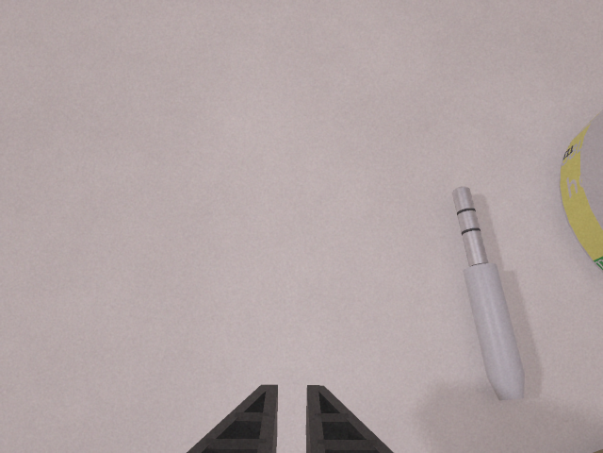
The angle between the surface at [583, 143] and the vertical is 0 deg.
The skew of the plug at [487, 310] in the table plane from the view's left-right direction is 85 deg.
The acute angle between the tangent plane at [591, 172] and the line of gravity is 0 deg.
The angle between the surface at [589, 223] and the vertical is 0 deg.
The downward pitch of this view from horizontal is 67 deg.
